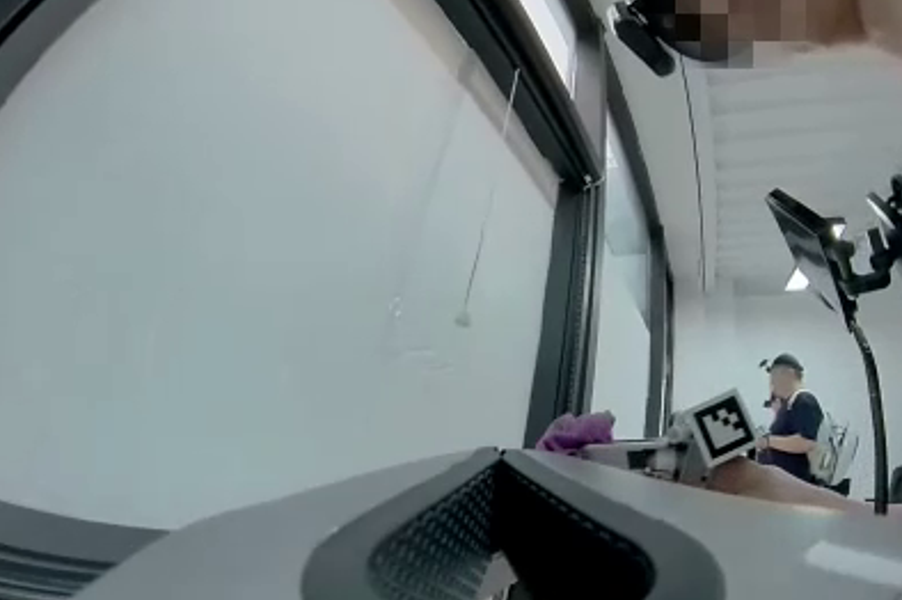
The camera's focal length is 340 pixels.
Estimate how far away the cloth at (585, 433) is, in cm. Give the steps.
Actual size ≈ 8.4 cm
Edge pixels: (543, 433), (612, 433)
Apparent size = 612 − 543 = 69 px
Distance = focal length × actual size ÷ apparent size = 340 × 8.4 ÷ 69 = 41.4 cm
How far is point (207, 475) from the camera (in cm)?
20.8
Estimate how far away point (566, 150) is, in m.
0.719
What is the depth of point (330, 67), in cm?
31.5
